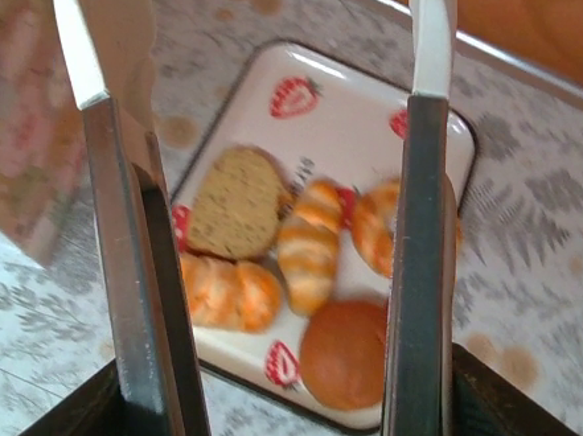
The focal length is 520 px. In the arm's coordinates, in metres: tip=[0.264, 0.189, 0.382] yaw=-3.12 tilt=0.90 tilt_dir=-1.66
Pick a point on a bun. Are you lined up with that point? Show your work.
Bun: pixel (344, 353)
Spot straight below the gripper: (230, 418)
Offset right in the image ≈ 0.090 m
Offset up in the image ≈ 0.047 m
Image right, in the arm's axes = (cos(yaw), sin(yaw)) = (cos(-3.12), sin(-3.12)) = (-1.000, -0.022)
Image up, in the arm's axes = (-sin(yaw), cos(yaw)) = (0.022, -1.000)
Move = offset right × image right + offset up × image up = 0.090 × (-1.000, -0.022) + 0.047 × (0.022, -1.000) = (-0.089, -0.049) m
New position = tip + move = (0.264, 0.189) + (-0.089, -0.049) = (0.175, 0.140) m
Length of the move = √((-0.089)² + (-0.049)²) = 0.102 m
Lined up (within 0.02 m)? 0.102 ≥ 0.02, so no
